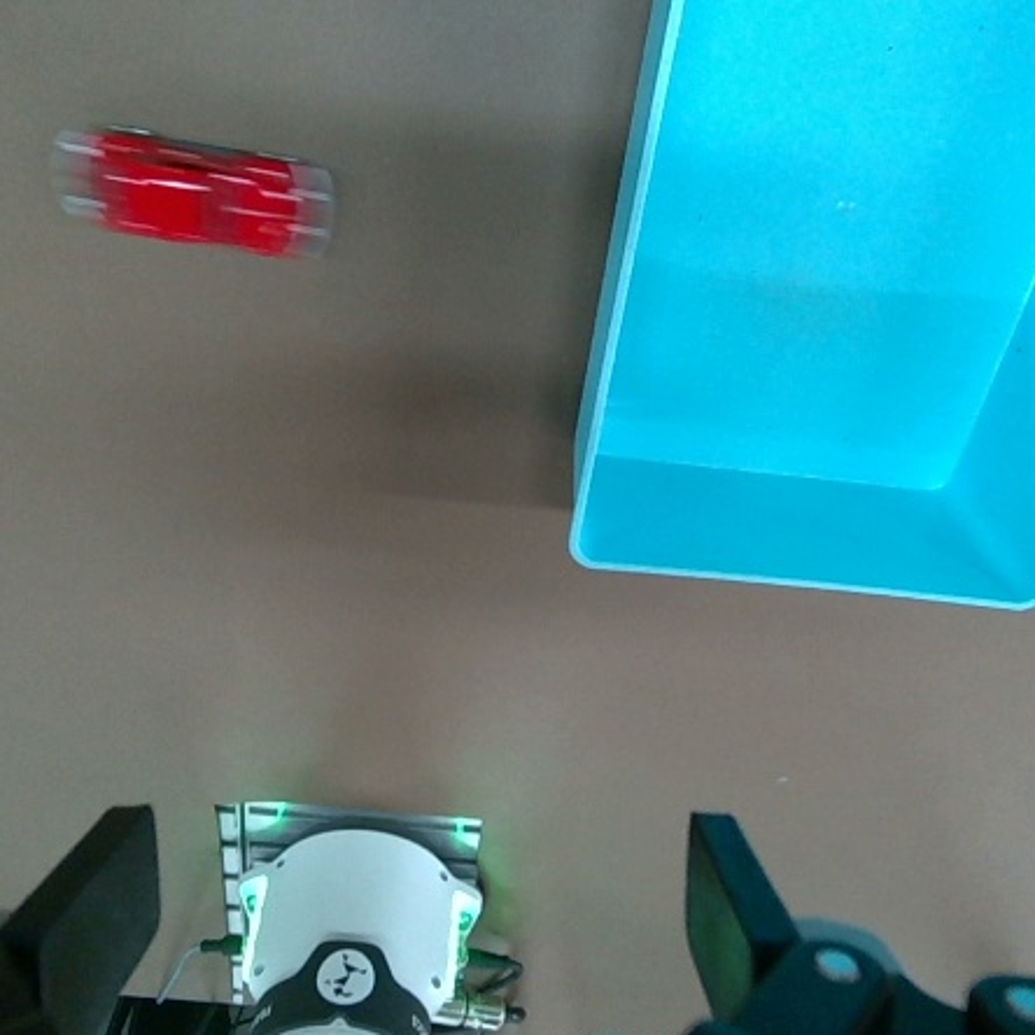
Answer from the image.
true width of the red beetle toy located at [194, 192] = 47 millimetres
